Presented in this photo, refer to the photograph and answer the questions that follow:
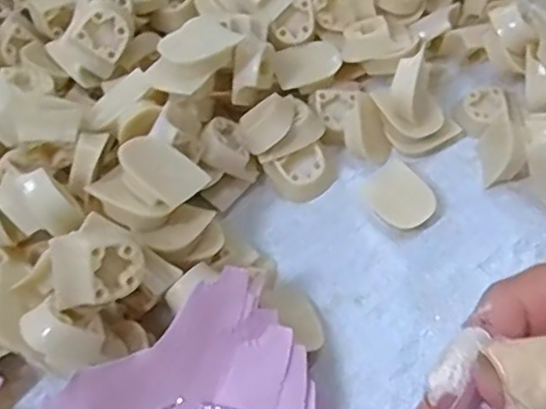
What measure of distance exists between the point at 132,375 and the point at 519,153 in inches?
10.19

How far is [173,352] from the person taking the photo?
1.085 feet

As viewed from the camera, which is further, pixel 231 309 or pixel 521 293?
pixel 231 309

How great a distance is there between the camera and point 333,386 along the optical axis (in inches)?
14.52

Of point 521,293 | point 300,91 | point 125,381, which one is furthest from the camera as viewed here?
point 300,91

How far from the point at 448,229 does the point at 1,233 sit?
10.25 inches

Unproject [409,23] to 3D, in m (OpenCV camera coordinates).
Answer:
(0.096, -0.127, 0.450)

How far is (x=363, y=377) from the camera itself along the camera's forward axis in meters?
0.368

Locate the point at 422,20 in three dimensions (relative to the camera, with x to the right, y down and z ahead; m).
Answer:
(0.106, -0.131, 0.453)

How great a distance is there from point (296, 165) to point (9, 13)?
23.3 centimetres

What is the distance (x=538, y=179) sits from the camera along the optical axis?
390 mm

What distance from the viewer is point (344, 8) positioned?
43.5 cm

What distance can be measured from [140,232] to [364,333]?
0.468 feet

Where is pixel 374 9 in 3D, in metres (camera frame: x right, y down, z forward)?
(0.070, -0.134, 0.441)

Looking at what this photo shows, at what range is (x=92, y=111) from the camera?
413mm

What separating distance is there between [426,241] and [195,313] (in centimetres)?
15.8

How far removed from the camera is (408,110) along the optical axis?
0.403 m

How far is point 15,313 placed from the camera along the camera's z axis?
1.105 feet

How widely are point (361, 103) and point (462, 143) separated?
0.256ft

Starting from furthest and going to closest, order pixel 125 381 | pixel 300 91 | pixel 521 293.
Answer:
pixel 300 91 → pixel 125 381 → pixel 521 293

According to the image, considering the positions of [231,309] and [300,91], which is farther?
[300,91]

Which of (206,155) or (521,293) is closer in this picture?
(521,293)

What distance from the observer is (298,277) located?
1.324 ft
